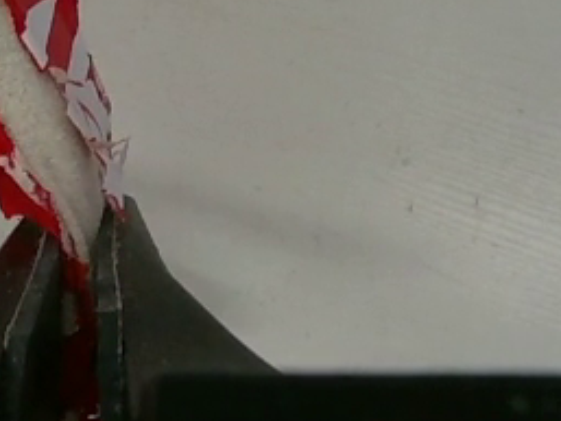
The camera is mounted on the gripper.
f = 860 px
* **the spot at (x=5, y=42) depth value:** 11 cm.
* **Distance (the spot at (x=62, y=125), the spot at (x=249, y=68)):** 36 cm.
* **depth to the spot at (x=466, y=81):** 43 cm.
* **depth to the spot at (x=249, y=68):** 46 cm.
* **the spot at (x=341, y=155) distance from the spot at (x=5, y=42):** 34 cm.
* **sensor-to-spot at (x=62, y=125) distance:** 11 cm.
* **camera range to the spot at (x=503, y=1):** 43 cm.
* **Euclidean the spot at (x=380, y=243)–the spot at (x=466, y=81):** 9 cm.
